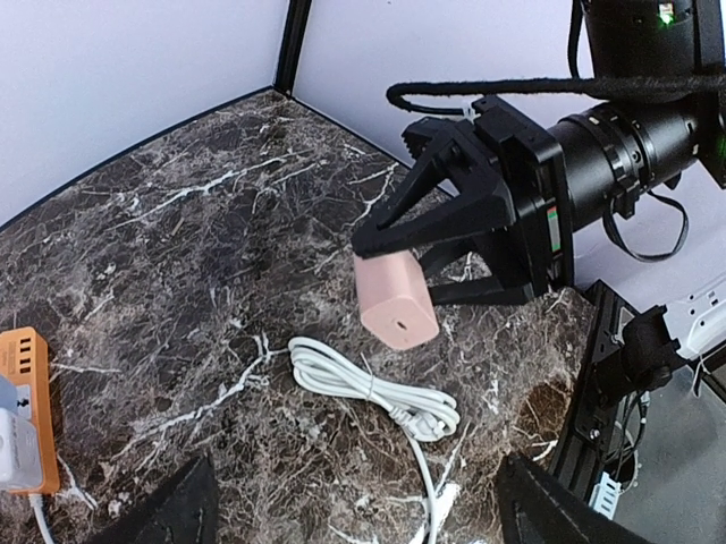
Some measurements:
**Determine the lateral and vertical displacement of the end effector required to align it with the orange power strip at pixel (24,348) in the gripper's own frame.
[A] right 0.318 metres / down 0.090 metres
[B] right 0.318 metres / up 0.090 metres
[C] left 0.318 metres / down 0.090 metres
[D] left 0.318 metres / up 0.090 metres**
[C]

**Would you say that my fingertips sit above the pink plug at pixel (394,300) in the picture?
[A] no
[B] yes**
[A]

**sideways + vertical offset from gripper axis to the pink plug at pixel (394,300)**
Right 0.015 metres / up 0.007 metres.

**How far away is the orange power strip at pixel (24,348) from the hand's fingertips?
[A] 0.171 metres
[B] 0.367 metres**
[B]

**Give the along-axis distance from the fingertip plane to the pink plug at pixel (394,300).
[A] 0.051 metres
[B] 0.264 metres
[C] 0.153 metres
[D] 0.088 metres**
[D]

